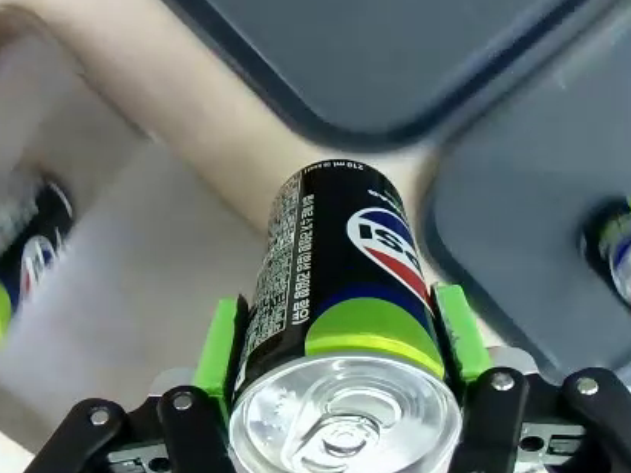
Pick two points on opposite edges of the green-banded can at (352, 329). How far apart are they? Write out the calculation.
Real size: about 4.4 cm
Endpoints: (241, 358), (431, 309)
Size in pixels = sqrt((431 - 241)^2 + (358 - 309)^2) = 196 px
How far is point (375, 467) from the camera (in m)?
0.112
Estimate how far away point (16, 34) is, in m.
0.252
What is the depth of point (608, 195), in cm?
32.6
